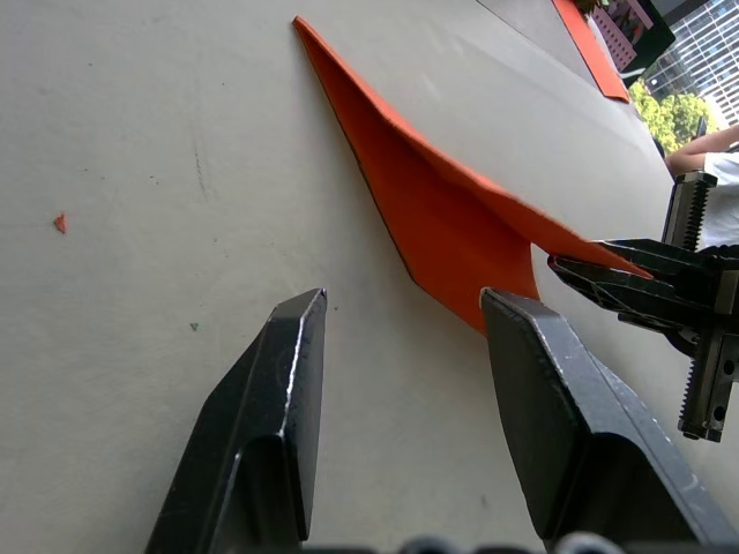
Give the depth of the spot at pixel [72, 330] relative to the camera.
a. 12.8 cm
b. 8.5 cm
b
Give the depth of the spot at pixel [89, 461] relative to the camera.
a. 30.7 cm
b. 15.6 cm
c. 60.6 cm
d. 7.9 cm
d
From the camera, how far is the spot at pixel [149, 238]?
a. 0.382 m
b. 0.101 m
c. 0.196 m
b
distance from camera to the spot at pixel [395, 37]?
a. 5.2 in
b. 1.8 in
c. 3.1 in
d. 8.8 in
d
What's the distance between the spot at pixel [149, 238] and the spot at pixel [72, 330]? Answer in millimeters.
26 mm
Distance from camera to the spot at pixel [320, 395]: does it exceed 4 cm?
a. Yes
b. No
a
